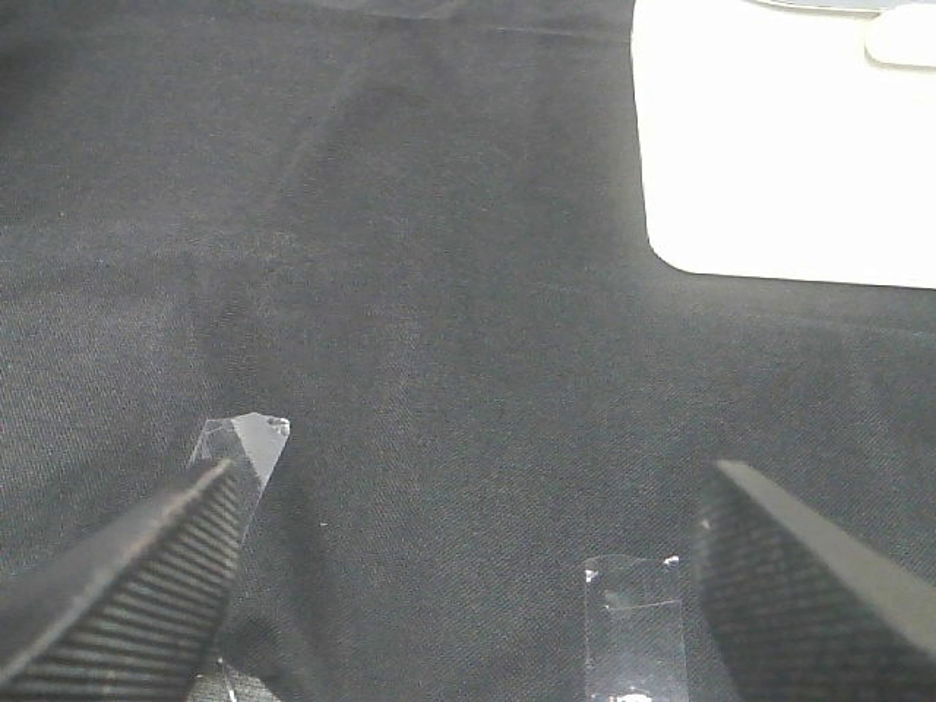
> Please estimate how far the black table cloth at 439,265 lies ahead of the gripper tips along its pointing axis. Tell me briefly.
The black table cloth at 439,265: 38 cm.
